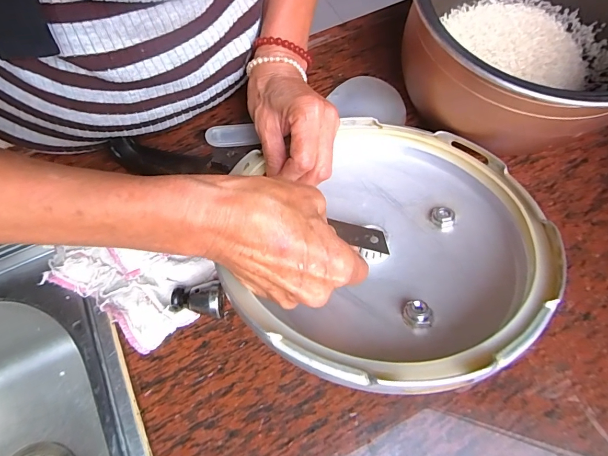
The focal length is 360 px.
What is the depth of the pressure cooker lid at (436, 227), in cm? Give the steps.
Opposite edges: (496, 156), (312, 373)
True span: about 20.5 cm
Apparent span = sqrt((496 - 312)^2 + (373 - 156)^2) = 285 px
Distance = focal length * true span / apparent span = 360 * 20.5 / 285 = 25.9 cm
